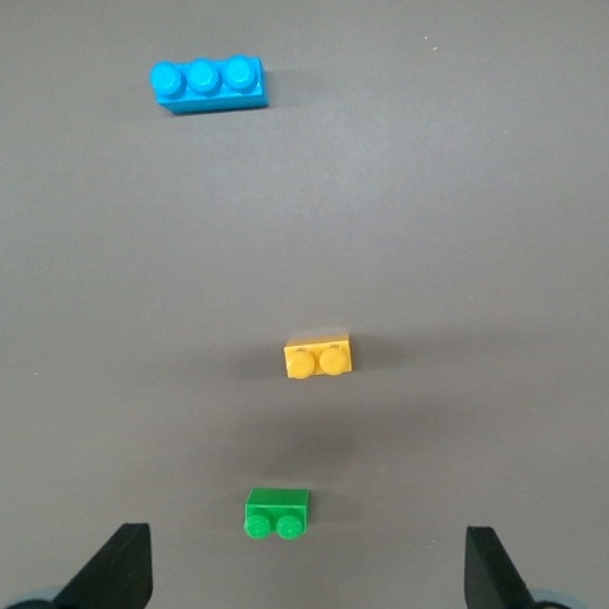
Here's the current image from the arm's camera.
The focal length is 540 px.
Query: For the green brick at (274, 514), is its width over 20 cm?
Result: no
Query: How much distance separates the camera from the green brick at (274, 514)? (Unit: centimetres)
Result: 54.5
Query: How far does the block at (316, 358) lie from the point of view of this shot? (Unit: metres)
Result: 0.519
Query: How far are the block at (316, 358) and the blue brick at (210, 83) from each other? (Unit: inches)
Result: 10.3
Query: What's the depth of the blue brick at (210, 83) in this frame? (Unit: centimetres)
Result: 45.2
